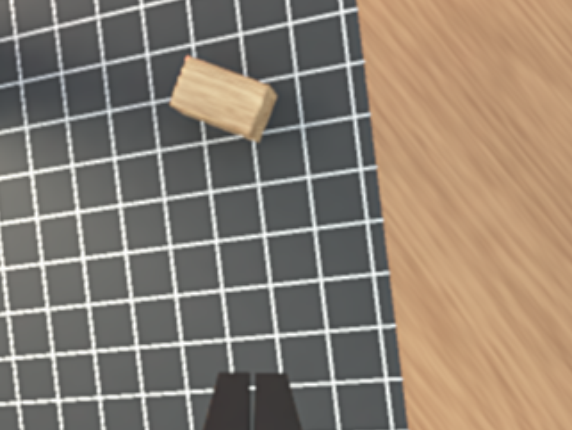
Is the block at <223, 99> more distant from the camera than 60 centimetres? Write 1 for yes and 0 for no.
0
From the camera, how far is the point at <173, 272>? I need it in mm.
368 millimetres
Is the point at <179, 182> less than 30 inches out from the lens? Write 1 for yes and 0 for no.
1
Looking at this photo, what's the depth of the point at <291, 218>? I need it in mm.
356 millimetres
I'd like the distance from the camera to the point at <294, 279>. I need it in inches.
13.9 inches
